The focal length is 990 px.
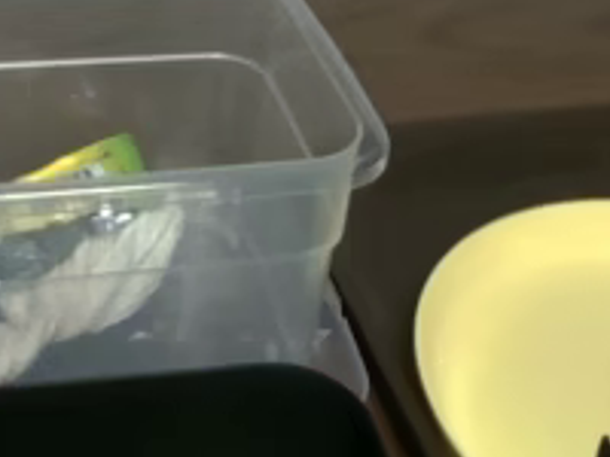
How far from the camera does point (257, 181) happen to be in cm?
25.0

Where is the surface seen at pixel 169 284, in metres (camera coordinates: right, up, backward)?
(-0.037, -0.015, -0.266)

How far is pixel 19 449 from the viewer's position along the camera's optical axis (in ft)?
0.875

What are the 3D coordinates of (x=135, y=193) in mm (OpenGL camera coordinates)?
(-42, 9, -240)

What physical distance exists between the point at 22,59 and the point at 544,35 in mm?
326

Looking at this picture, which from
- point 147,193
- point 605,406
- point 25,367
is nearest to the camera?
point 147,193

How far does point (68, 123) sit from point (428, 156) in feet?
0.523

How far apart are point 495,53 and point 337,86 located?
279 mm

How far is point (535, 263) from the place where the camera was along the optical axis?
0.379 meters

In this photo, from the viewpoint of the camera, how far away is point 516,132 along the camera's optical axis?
0.457 m

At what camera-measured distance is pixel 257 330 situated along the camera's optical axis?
0.290 metres

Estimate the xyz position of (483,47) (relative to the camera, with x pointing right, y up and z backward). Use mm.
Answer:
(94, 99, -549)

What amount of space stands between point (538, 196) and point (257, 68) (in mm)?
146

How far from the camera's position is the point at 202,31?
1.153 ft

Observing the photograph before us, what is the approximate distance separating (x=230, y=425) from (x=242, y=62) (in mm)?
135

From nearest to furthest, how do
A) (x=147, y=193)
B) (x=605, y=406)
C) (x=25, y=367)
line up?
(x=147, y=193), (x=25, y=367), (x=605, y=406)

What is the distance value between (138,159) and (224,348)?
0.310 ft

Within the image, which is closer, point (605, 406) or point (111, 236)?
point (111, 236)

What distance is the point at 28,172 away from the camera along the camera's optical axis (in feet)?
1.199

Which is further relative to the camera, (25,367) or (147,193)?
(25,367)

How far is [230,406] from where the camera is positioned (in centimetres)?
27.7

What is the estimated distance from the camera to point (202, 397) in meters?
0.273
